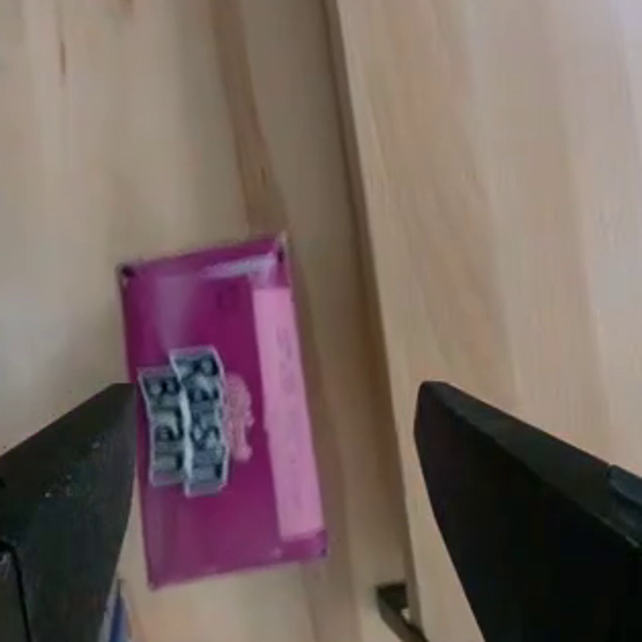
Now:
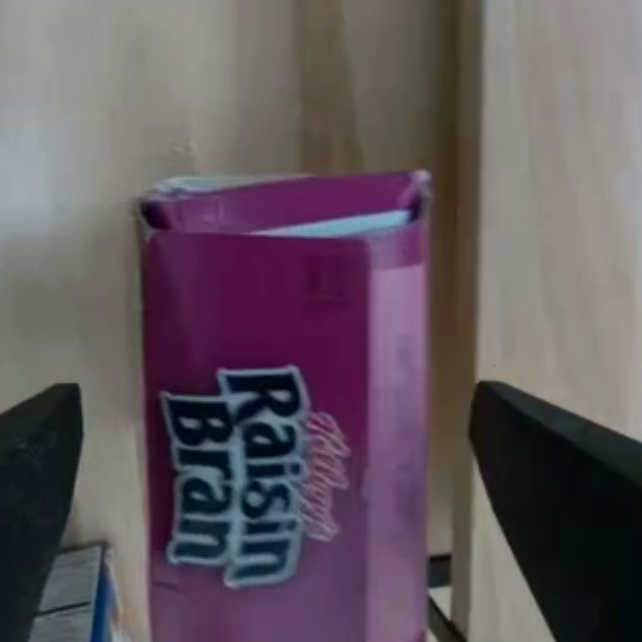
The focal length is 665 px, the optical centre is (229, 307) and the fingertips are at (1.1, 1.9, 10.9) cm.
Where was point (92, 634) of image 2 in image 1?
out of view
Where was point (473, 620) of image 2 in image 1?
[423, 612]
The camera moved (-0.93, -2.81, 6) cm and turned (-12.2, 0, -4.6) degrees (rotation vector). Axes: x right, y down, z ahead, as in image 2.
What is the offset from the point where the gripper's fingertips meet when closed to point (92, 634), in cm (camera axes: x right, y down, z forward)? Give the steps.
Match in image 1: out of view, so can't triangulate
Estimated depth: about 17.1 cm
Right of the camera = (x - centre x) * depth / focal length = (92 - 229) * 17.1 / 665 = -3.5 cm
Down from the camera = (y - centre y) * depth / focal length = (634 - 307) * 17.1 / 665 = 8.4 cm
From the fingertips = (right, down, depth) - fingertips = (-3.5, 8.4, 17.1) - (1.1, 1.9, 10.9) = (-4.6, 6.5, 6.2) cm
Would closing now pinch that exact spot? no
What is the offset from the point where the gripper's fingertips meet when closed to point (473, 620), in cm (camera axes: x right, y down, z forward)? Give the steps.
Match in image 1: (423, 612)
Lens distortion: small
Without the rotation = (423, 612) rotated by (12.2, 0, 4.6) degrees = (391, 467)
Parallax in y = 467 - 620 = -153 px
Pixels from centre = 467 - 307 = 160 px
Depth = (focal length * move down - pixels from centre * move ahead) / parallax = (665 * (-2.81) - 160 * 6) / (-153) = (-1868.65 - 960) / (-153) = -2828.65 / (-153) = 18.5 cm
Right of the camera = (x - centre x) * depth / focal length = (473 - 229) * 18.5 / 665 = 6.8 cm
Down from the camera = (y - centre y) * depth / focal length = (620 - 307) * 18.5 / 665 = 8.7 cm
From the fingertips = (right, down, depth) - fingertips = (6.8, 8.7, 18.5) - (1.1, 1.9, 10.9) = (5.7, 6.8, 7.6) cm
Would closing now pinch that exact spot? no
